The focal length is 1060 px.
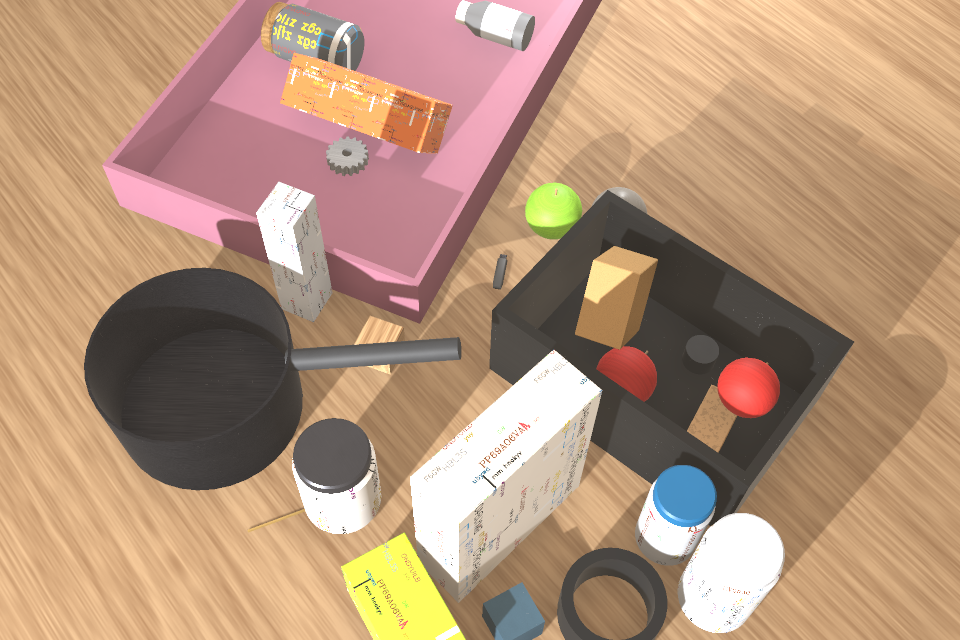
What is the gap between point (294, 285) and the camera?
113.8cm

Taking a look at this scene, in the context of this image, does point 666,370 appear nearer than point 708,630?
No

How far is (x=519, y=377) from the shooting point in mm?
1128

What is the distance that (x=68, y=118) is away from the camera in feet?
4.413

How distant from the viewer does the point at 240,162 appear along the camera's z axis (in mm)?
1308

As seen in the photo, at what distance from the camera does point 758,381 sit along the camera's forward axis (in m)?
1.020

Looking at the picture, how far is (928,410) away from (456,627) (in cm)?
57.4

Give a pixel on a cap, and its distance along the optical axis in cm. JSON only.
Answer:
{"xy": [700, 354], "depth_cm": 114.6}

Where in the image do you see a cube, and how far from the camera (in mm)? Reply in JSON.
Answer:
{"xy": [513, 615], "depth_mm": 978}

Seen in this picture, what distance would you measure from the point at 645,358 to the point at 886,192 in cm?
43.3

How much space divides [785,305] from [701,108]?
0.399 meters

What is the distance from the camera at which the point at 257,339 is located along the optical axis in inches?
46.19

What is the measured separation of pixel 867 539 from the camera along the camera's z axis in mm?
1067

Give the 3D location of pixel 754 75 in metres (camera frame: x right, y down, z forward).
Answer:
(0.364, -0.325, 1.406)

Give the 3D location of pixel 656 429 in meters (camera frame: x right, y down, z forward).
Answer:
(0.168, 0.104, 1.007)

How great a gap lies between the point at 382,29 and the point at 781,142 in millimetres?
549

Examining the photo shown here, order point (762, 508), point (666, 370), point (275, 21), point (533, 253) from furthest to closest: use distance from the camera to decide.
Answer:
point (275, 21)
point (533, 253)
point (666, 370)
point (762, 508)

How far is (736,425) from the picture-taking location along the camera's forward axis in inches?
44.44

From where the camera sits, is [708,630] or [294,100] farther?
[294,100]
